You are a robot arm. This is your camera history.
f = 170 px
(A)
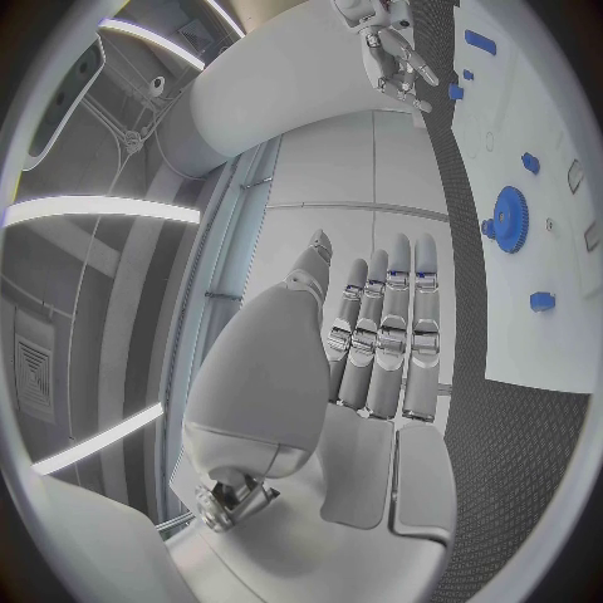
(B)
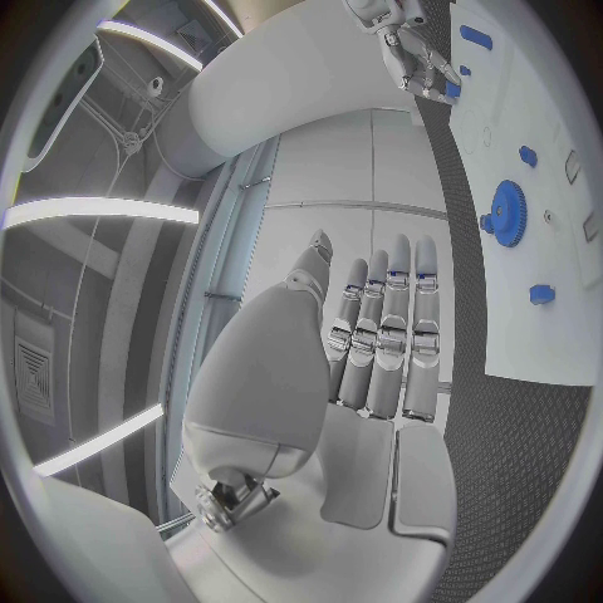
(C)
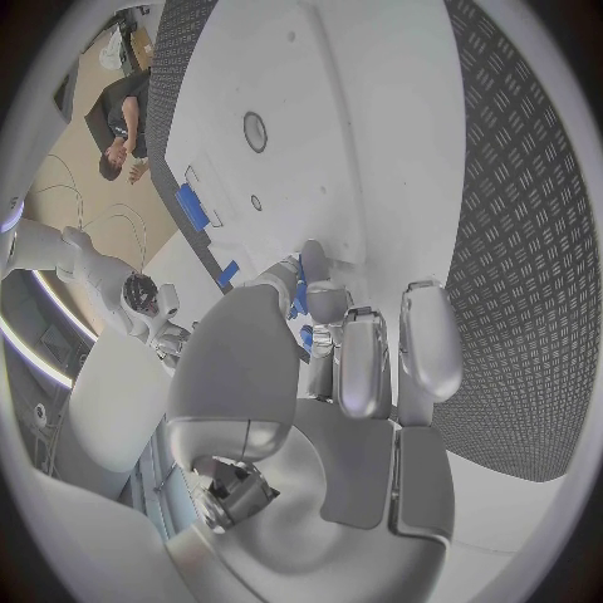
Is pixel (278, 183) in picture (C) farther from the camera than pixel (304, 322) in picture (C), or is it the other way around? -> Pixel (304, 322) in picture (C).
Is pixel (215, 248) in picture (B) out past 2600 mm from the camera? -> No.
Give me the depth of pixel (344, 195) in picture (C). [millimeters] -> ~83 mm.
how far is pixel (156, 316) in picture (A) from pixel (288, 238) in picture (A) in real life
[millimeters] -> ~1671 mm.
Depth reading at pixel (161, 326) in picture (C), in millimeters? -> ~267 mm.
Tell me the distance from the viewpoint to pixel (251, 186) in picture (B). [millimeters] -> ~1916 mm.
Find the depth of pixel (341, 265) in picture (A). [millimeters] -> ~989 mm.
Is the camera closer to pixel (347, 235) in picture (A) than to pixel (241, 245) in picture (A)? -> Yes.
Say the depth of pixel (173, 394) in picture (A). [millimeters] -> ~1407 mm.
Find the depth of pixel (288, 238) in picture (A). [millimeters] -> ~1146 mm.
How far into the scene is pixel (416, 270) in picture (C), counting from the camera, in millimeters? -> ~91 mm.
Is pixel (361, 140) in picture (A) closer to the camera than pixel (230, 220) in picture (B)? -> Yes.
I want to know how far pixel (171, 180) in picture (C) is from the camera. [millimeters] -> ~274 mm.
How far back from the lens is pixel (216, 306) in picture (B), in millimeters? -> ~1759 mm.
